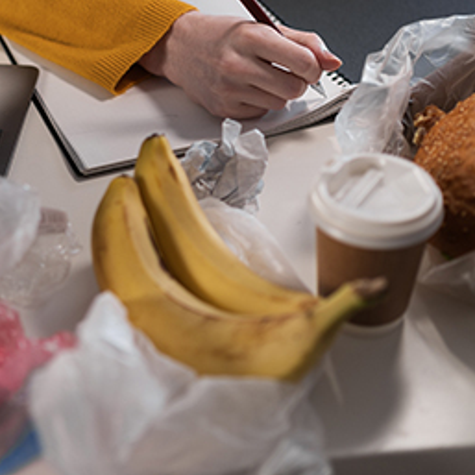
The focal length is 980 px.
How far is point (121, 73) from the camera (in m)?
0.770
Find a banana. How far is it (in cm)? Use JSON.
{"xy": [196, 316], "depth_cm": 52.2}
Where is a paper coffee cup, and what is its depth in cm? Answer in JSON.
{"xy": [374, 230], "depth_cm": 52.0}
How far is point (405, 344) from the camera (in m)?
0.579
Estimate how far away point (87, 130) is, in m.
0.746
